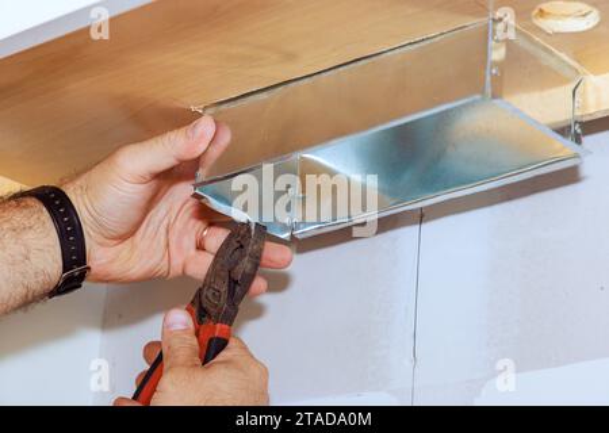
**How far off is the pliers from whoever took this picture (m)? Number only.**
1.4

